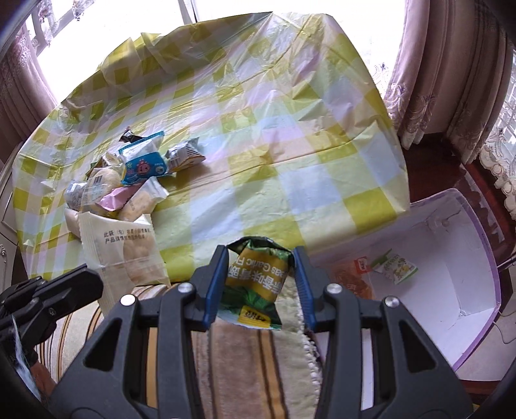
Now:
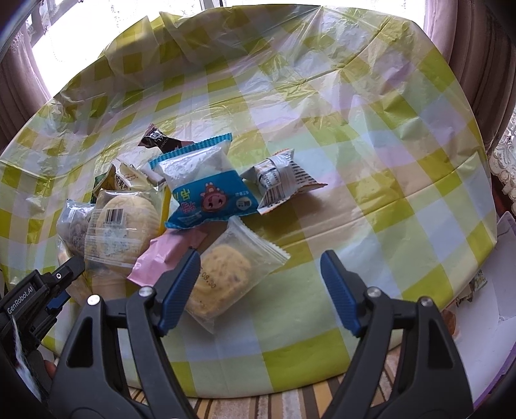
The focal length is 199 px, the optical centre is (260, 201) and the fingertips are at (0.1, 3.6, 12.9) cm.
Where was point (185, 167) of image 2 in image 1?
[133, 152]
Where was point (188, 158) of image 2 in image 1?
[136, 147]
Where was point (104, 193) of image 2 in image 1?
[95, 169]
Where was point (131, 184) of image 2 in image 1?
[110, 163]
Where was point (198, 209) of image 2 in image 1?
[135, 172]
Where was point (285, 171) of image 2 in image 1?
[181, 150]
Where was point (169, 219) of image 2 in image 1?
[123, 179]
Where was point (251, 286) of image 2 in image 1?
[151, 211]
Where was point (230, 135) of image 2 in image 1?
[163, 132]
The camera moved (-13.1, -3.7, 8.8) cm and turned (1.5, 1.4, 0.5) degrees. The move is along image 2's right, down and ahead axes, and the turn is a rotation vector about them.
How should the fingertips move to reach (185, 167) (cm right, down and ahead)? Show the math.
Match in image 1: (133, 152)
Lens distortion: too large to triangulate
Estimated depth: about 14.6 cm
Right of the camera: about -5.9 cm
Down from the camera: about -2.6 cm
Offset = (right, down, depth) - fingertips = (-5.9, -2.6, 14.6) - (0.1, 3.6, 12.9) = (-6.0, -6.2, 1.7) cm
Between the fingers? no
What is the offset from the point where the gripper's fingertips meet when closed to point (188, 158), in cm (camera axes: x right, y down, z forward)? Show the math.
Match in image 1: (136, 147)
Lens distortion: too large to triangulate
Estimated depth: about 15.2 cm
Right of the camera: about -5.9 cm
Down from the camera: about -3.5 cm
Offset = (right, down, depth) - fingertips = (-5.9, -3.5, 15.2) - (0.1, 3.6, 12.9) = (-6.0, -7.1, 2.3) cm
Between the fingers? no
